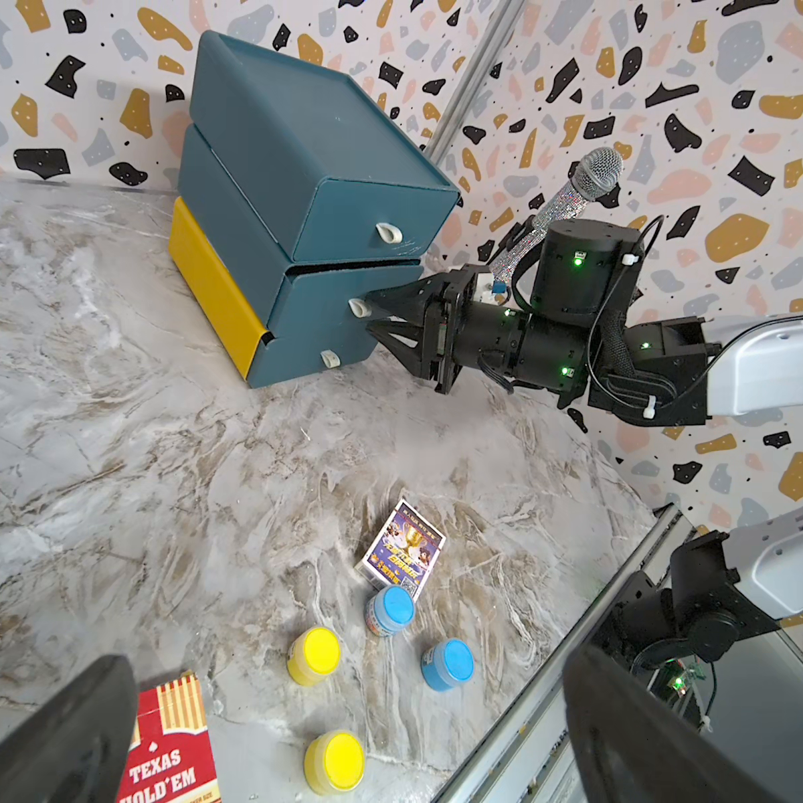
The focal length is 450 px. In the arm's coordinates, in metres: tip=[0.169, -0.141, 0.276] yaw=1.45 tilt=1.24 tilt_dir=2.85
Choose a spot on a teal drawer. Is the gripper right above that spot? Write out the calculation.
Teal drawer: at (330, 174)
Going straight down, the gripper lands at: (171, 785)
Offset right in the image: about 0.002 m
Offset up in the image: about 0.319 m
Image right, in the arm's axes = (cos(yaw), sin(yaw)) = (cos(1.45), sin(1.45)) = (0.121, 0.993)
Image up, in the arm's axes = (-sin(yaw), cos(yaw)) = (-0.993, 0.121)
Move = offset right * image right + offset up * image up = 0.002 * (0.121, 0.993) + 0.319 * (-0.993, 0.121) = (-0.317, 0.041) m
New position = tip + move = (0.169, -0.141) + (-0.317, 0.041) = (-0.148, -0.100) m
Length of the move = sqrt((-0.317)^2 + 0.041^2) = 0.320 m
Lined up (within 0.02 m)? 0.320 >= 0.02, so no
